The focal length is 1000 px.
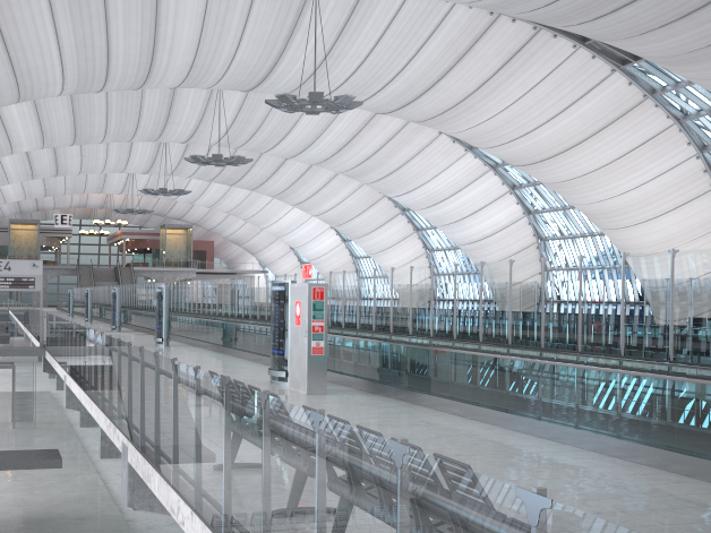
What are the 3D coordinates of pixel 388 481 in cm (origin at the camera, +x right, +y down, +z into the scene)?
(12, 81, 376)

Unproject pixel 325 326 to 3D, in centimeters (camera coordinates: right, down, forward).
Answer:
(-49, 98, 1635)

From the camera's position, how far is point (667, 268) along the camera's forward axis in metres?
12.2

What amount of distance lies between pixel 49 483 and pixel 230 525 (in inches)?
1182

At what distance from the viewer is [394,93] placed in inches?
1951

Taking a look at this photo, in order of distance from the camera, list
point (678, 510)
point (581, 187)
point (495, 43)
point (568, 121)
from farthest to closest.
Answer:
point (581, 187)
point (568, 121)
point (495, 43)
point (678, 510)

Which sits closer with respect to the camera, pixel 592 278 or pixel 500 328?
pixel 592 278

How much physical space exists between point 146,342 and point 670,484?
26.4 metres

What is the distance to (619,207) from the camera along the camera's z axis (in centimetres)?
5438

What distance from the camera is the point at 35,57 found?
41604 millimetres

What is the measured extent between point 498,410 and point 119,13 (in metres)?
32.4

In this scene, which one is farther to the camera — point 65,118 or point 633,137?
point 65,118

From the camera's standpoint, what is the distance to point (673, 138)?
50.0 m

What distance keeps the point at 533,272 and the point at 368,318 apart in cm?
691

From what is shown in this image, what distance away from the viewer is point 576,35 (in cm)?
4557

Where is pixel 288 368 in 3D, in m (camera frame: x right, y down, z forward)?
(-1.20, 1.81, 17.73)

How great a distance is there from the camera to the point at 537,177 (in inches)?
2223

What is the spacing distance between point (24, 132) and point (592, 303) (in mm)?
52394

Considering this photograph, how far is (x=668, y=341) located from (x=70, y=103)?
5158cm

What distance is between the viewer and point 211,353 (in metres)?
27.3

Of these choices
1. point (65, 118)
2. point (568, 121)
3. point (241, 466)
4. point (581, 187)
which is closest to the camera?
point (241, 466)

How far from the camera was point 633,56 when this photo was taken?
150 feet
